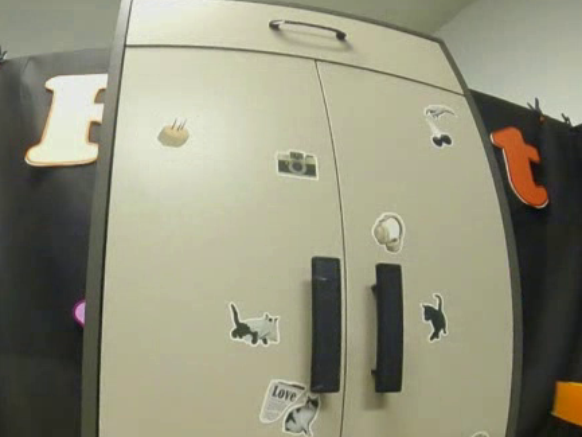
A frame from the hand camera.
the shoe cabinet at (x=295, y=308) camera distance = 16.3 inches.
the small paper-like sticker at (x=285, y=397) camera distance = 15.0 inches.
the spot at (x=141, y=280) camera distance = 15.0 inches.
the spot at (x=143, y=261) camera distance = 15.3 inches.
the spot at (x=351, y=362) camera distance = 16.2 inches.
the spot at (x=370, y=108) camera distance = 21.4 inches.
